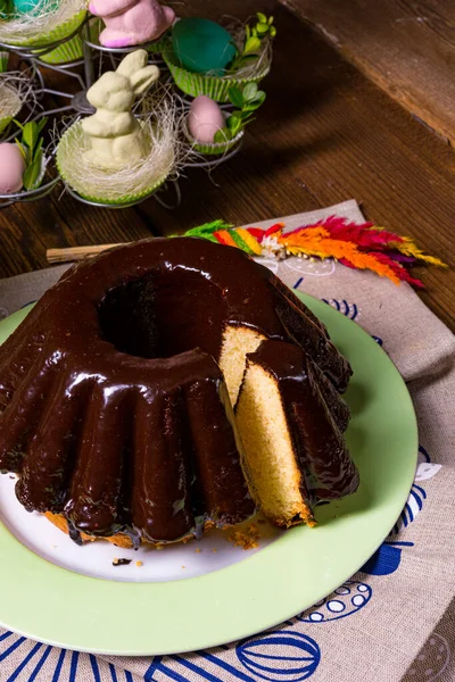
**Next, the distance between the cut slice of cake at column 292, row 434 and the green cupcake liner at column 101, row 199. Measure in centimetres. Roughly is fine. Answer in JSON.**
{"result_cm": 26}

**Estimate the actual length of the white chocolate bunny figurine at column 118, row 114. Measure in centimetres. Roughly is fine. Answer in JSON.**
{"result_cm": 8}

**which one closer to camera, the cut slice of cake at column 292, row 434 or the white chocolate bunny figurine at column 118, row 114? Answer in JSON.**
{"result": "cut slice of cake"}

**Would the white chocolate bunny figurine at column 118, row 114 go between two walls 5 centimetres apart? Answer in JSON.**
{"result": true}

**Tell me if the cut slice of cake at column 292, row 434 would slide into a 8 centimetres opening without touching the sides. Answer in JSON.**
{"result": true}

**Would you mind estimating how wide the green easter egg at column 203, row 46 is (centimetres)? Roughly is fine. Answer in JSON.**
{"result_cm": 4}

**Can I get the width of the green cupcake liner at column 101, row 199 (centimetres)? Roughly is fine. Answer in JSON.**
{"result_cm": 6}

